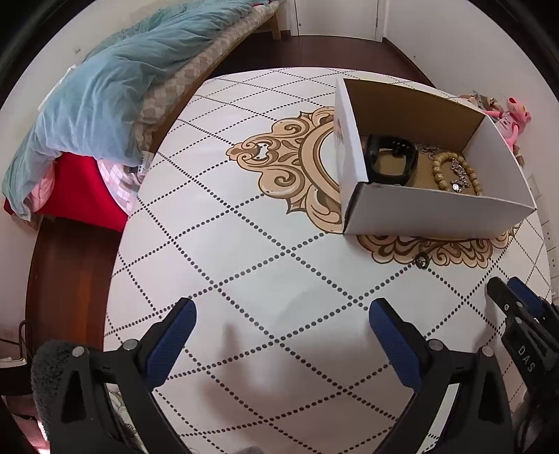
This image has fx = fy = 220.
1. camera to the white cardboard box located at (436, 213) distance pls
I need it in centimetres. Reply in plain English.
From where the picture was taken, the white cardboard box located at (436, 213) is about 11.3 centimeters away.
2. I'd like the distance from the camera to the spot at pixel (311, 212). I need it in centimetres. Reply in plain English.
Looking through the camera, the spot at pixel (311, 212) is about 17.5 centimeters away.
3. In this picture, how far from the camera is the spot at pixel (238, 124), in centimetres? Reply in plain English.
In camera coordinates, the spot at pixel (238, 124) has a depth of 23.0 centimeters.
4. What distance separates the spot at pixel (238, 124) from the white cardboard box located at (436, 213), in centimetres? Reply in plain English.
The spot at pixel (238, 124) and the white cardboard box located at (436, 213) are 22.8 centimeters apart.
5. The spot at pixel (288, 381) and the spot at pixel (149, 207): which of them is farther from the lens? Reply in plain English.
Depth comparison of the spot at pixel (288, 381) and the spot at pixel (149, 207): the farther is the spot at pixel (149, 207).
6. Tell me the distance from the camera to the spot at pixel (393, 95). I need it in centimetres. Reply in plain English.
Along the camera's viewing axis, the spot at pixel (393, 95) is 14.5 centimeters out.
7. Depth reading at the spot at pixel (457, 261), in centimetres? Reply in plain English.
In camera coordinates, the spot at pixel (457, 261) has a depth of 14.2 centimeters.
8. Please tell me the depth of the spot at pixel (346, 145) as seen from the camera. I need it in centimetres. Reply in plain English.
The spot at pixel (346, 145) sits 12.8 centimeters from the camera.
